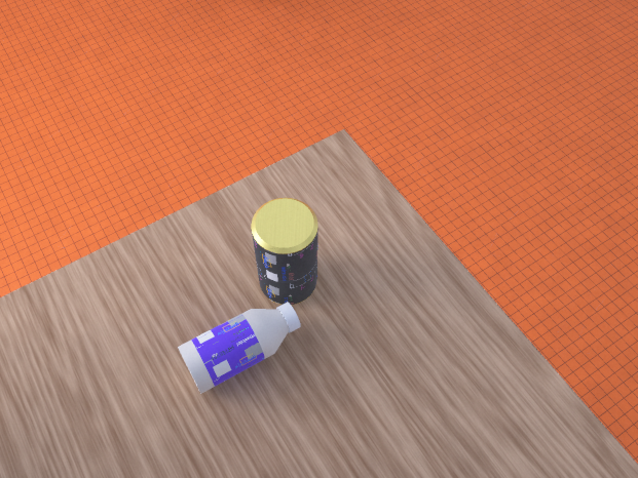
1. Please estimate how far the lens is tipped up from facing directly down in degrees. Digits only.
32
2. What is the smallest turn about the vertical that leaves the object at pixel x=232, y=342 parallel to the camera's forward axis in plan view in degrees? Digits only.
58
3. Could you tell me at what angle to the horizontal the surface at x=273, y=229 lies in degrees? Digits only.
0
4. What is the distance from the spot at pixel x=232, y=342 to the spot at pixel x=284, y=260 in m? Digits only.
0.10
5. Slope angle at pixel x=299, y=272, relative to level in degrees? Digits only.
90
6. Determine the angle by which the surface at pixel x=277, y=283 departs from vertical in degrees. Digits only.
0
